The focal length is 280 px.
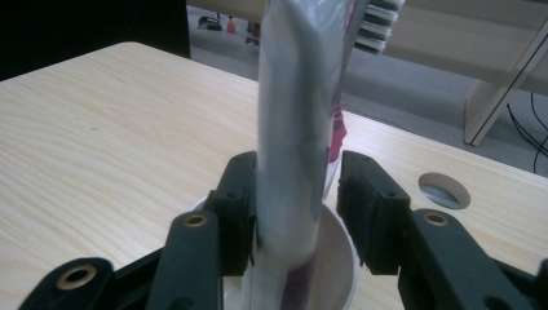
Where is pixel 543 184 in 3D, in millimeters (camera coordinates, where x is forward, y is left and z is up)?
(296, -286, -31)

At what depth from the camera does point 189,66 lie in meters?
0.448

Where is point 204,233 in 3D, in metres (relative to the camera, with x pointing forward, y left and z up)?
(0.063, 0.015, -0.017)

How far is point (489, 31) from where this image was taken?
3.586ft

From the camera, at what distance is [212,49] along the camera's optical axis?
1.988m

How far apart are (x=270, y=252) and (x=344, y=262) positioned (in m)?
0.034

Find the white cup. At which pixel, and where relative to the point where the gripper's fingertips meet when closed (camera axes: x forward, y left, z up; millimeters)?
[343,257], offset (-15, -15, -29)

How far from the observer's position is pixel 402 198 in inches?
2.84

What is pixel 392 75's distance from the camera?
6.222ft

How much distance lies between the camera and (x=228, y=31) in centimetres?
227.3

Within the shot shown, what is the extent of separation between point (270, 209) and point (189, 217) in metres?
0.020

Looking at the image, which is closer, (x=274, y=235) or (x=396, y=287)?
(x=274, y=235)

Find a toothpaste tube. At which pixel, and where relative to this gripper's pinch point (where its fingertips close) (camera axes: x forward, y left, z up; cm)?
[294, 129], offset (-5.2, 0.5, 1.2)

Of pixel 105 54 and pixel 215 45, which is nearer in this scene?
pixel 105 54

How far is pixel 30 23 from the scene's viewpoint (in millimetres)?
903

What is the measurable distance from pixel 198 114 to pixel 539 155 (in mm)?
1674

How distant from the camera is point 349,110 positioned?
1.537 m

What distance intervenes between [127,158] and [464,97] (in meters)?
2.010

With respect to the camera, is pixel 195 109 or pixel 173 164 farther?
pixel 195 109
